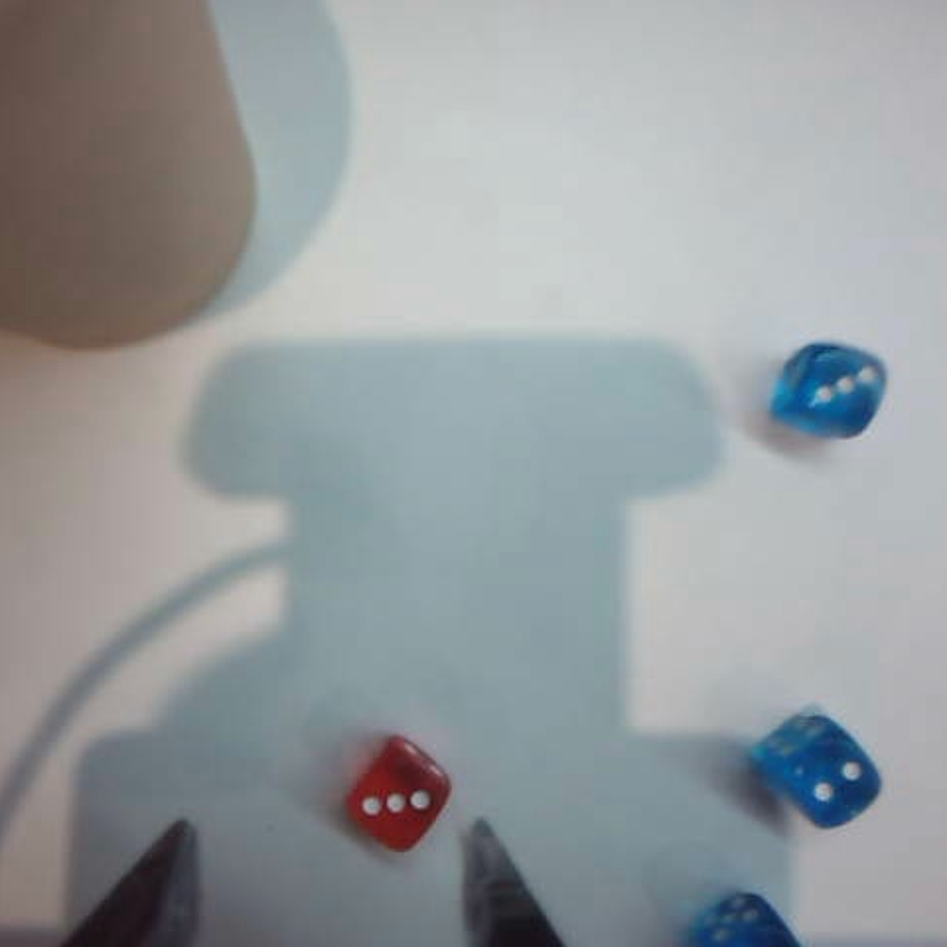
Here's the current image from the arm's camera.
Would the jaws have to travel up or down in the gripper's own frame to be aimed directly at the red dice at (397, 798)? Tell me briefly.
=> The gripper should go down.
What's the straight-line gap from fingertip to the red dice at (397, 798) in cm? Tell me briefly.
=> That's about 3.9 centimeters.
